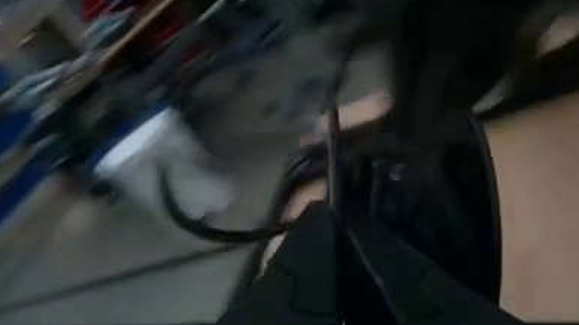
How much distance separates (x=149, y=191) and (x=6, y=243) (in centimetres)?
294.4

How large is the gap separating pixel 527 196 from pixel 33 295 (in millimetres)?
4184

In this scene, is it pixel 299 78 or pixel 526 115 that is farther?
pixel 299 78

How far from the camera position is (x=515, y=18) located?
8.26 inches

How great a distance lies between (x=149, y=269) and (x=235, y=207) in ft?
2.114

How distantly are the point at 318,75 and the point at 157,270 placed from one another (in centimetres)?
166.4

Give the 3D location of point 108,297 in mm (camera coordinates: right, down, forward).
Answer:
(-1107, 823, 3003)

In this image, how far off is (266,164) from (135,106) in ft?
4.782

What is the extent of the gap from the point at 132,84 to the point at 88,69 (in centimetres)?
33.4

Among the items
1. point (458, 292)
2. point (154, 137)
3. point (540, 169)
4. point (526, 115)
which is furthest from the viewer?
point (154, 137)

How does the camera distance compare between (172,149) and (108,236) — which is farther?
(108,236)

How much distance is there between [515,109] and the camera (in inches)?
21.87

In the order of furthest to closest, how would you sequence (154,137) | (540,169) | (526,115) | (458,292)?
(154,137) > (526,115) > (540,169) > (458,292)

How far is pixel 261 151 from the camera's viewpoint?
3.111m

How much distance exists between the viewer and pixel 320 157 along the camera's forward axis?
0.741 metres

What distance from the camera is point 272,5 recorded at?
2933 millimetres

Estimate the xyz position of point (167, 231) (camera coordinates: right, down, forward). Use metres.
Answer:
(-0.779, 0.443, 3.141)

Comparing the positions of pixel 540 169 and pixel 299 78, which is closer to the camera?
pixel 540 169

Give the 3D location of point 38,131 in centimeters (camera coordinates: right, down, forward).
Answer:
(-194.4, -23.9, 376.2)

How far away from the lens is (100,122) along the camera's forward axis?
3.830 meters

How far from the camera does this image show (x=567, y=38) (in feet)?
1.741

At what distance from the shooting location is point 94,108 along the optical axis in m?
3.792

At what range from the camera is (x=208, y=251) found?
260.4 centimetres
